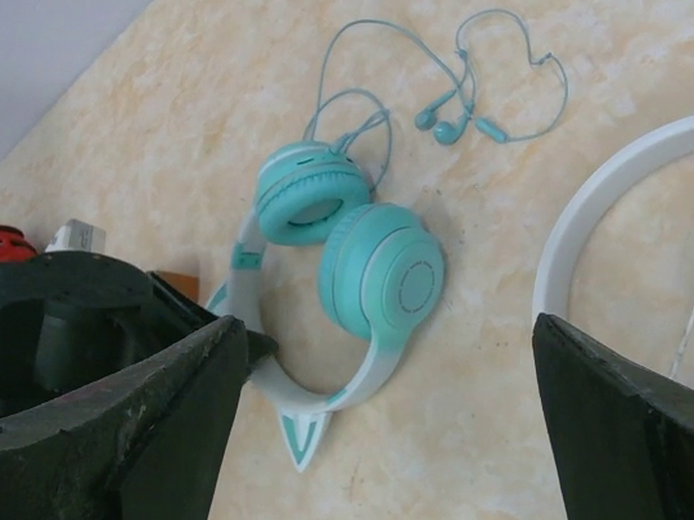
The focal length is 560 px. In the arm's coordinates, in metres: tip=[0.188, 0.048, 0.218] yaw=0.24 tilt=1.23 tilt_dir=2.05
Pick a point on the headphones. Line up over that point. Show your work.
Headphones: at (373, 266)
Spot straight below the gripper: (597, 373)
Offset right in the picture: about -0.102 m
Offset up in the picture: about 0.061 m
Picture right, in the arm's axes = (cos(yaw), sin(yaw)) = (cos(0.24), sin(0.24)) = (0.971, 0.238)
Picture up, in the arm's axes = (-sin(yaw), cos(yaw)) = (-0.238, 0.971)
Move = offset right * picture right + offset up * picture up = -0.102 * (0.971, 0.238) + 0.061 * (-0.238, 0.971) = (-0.114, 0.035) m
Goal = tip + move = (0.188, 0.048) + (-0.114, 0.035) = (0.074, 0.083) m
Distance to move = sqrt((-0.114)^2 + 0.035^2) = 0.119 m
Lined up before moving (within 0.02 m)? 0.119 >= 0.02, so no
